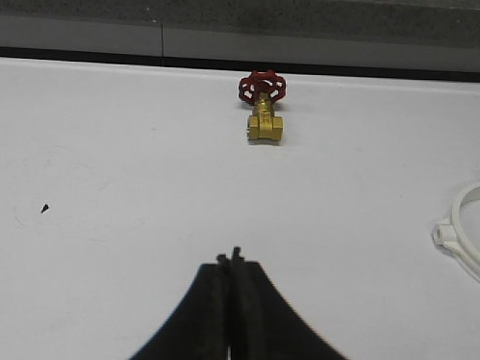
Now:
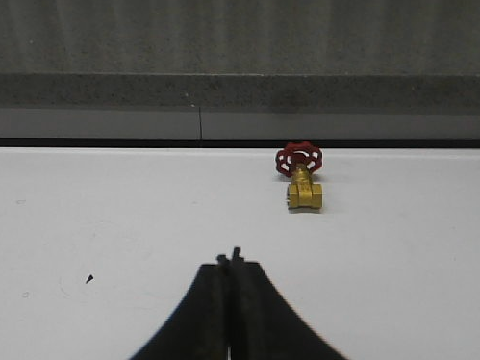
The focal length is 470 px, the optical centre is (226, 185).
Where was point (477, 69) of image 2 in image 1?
[451, 0]
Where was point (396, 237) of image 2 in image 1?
[349, 174]
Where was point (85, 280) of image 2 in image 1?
[40, 210]
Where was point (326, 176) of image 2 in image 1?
[288, 105]
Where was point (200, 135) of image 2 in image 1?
[161, 52]
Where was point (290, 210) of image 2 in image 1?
[250, 141]
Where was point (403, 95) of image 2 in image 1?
[374, 24]
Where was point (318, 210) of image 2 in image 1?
[278, 142]
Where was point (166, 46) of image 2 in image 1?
out of view
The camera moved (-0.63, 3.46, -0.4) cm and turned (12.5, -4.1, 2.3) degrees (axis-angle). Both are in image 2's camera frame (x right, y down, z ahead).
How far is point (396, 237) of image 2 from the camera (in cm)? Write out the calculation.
In image 1: (349, 174)
Lens distortion: small
Corrected for the turn = (349, 174) rotated by (-12.5, 4.1, -2.3) degrees = (390, 273)
Parallax in y = 273 - 237 = 36 px
Pixels from centre = 273 - 185 = 88 px
Depth = (focal length * move down - pixels from centre * move ahead) / parallax = (470 * 3.46 - 88 * (-0.4)) / 36 = (1626.2 - (-35.2)) / 36 = 1661.4 / 36 = 46.2 cm
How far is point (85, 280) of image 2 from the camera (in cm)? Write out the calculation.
In image 1: (40, 210)
Lens distortion: small
Corrected for the turn = (40, 210) rotated by (-12.5, 4.1, -2.3) degrees = (75, 321)
Parallax in y = 321 - 280 = 41 px
Pixels from centre = 321 - 185 = 136 px
Depth = (focal length * move down - pixels from centre * move ahead) / parallax = (470 * 3.46 - 136 * (-0.4)) / 41 = (1626.2 - (-54.4)) / 41 = 1680.6 / 41 = 41.0 cm
